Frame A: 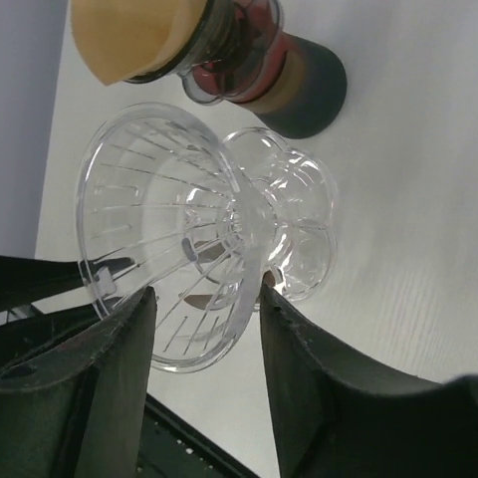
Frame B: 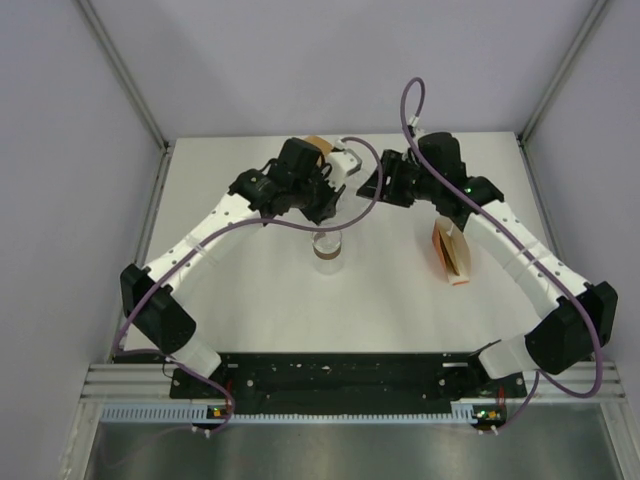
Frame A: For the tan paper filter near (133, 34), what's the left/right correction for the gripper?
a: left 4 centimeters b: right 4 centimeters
a: left 4 centimeters
